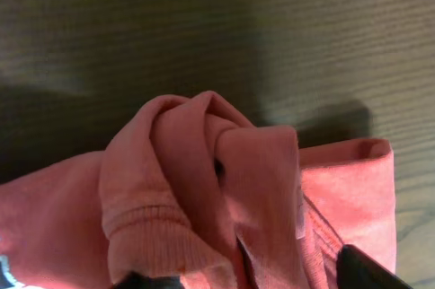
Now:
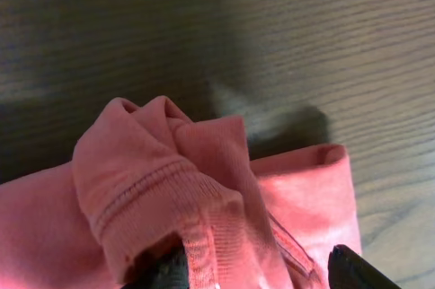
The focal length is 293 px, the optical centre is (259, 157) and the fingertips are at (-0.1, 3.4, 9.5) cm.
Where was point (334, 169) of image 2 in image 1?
[379, 163]
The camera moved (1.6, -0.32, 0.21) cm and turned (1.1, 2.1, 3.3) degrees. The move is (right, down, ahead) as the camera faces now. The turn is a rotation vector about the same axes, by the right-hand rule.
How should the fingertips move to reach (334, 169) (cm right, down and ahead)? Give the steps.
Match in image 1: (379, 163)
Lens distortion: small
Corrected for the turn = (379, 163) rotated by (-1.1, -2.1, -3.3) degrees = (367, 162)
Shift in x = 367 - 334 = 33 px
Pixels from centre = 367 - 259 = 108 px
Depth = (focal length × move right - pixels from centre × move ahead) / shift = (293 × 1.6 - 108 × 0.21) / 33 = (468.8 - 22.68) / 33 = 446.12 / 33 = 13.5 cm
Right of the camera = (x - centre x) × depth / focal length = (334 - 259) × 13.5 / 293 = 3.5 cm
Down from the camera = (y - centre y) × depth / focal length = (169 - 157) × 13.5 / 293 = 0.6 cm
Offset = (right, down, depth) - fingertips = (3.5, 0.6, 13.5) - (-0.1, 3.4, 9.5) = (3.6, -2.8, 4.0) cm
Between the fingers? no
